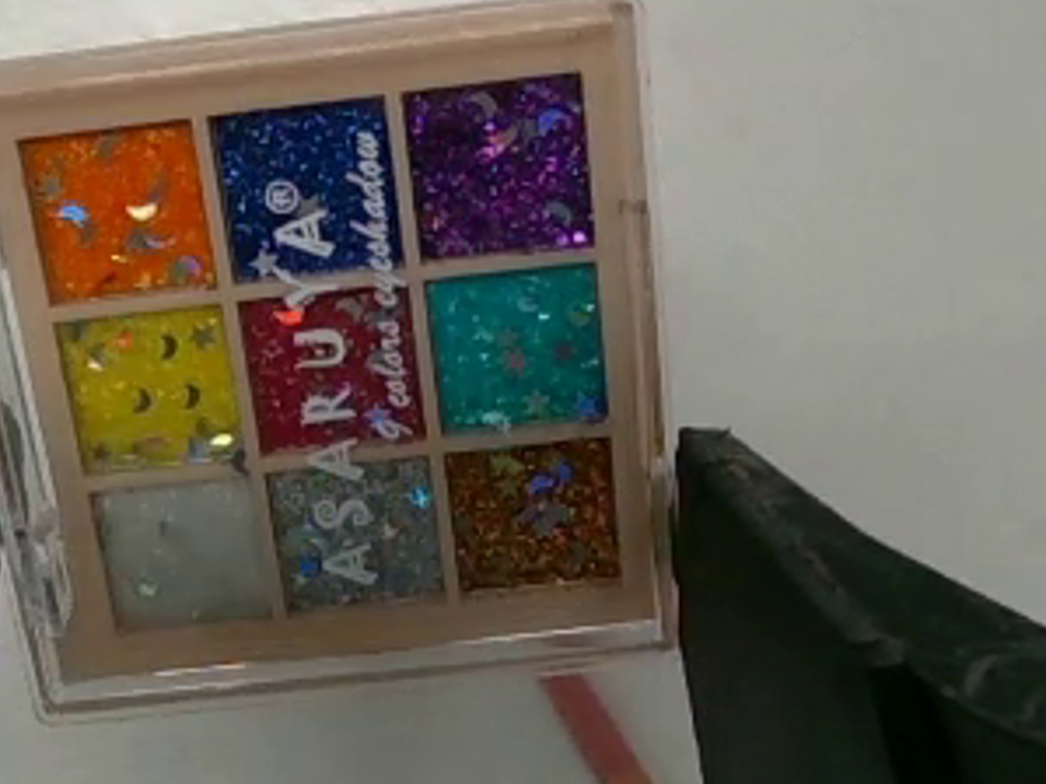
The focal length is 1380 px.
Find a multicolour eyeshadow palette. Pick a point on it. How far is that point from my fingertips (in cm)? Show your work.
Where the fingertips would meet: at (336, 451), depth ≈ 14.9 cm
Multicolour eyeshadow palette: at (299, 292), depth ≈ 15.0 cm
Ahead = object depth - fingertip depth = 15.0 - 14.9 = 0.1 cm
Right of the fingertips ≈ -0.4 cm
Down from the fingertips ≈ -1.7 cm
Straight-line distance = √(ahead² + right² + down²) = √(0.1² + (-0.4)² + (-1.7)²) = 1.7 cm
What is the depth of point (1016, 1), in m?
0.342
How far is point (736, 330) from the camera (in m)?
0.340
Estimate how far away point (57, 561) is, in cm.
15.3
